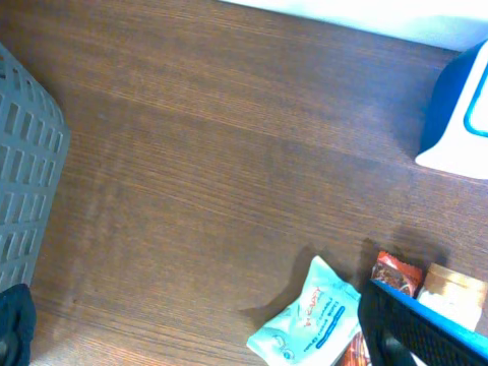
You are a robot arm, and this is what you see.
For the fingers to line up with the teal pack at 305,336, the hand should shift 11 cm to the right.
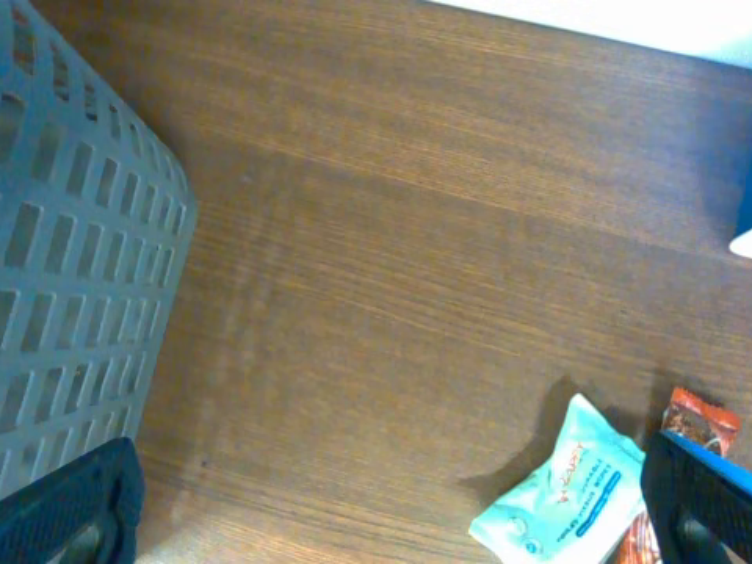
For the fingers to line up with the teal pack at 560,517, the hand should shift 11 cm to the right.
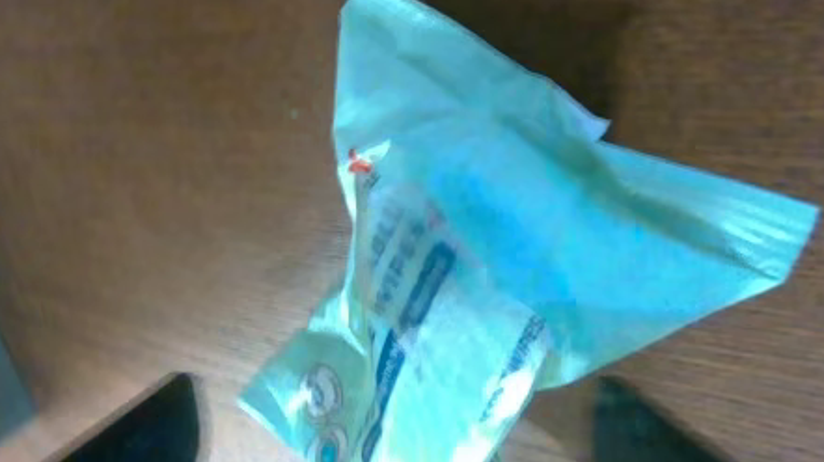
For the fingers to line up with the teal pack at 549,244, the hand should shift 2 cm to the right.
